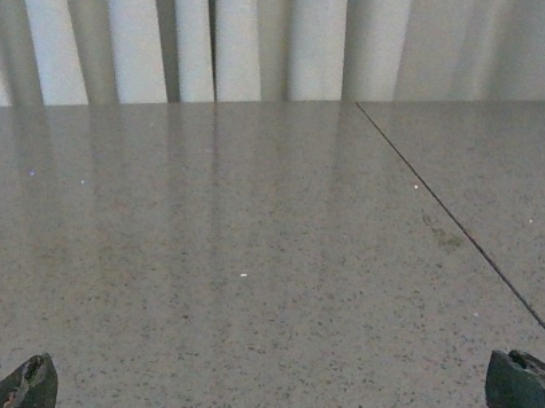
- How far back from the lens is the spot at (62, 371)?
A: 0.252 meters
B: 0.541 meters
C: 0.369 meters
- A
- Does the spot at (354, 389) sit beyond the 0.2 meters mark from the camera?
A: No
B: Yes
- B
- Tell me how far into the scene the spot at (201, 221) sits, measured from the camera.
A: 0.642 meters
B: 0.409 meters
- B
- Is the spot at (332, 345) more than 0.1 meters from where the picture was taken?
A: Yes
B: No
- A
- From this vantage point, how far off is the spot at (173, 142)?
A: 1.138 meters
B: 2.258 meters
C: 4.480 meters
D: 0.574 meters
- D
